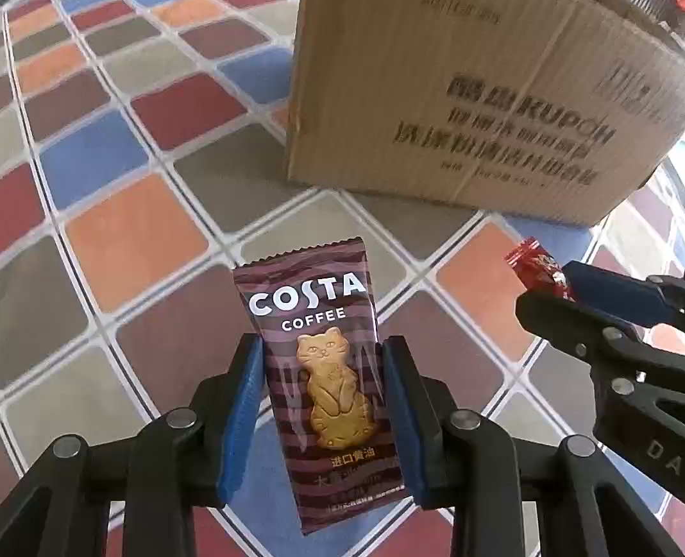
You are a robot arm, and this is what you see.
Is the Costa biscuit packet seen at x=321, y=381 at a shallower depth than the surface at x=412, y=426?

no

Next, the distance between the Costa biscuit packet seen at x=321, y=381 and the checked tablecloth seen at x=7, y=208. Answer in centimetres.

22.3 centimetres or so.

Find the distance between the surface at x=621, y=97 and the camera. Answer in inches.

It's 5.7 inches away.

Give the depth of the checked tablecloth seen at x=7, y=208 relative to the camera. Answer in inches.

About 7.0 inches from the camera.

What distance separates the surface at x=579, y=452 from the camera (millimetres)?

Depth: 67 millimetres.

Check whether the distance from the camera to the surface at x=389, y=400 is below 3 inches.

no

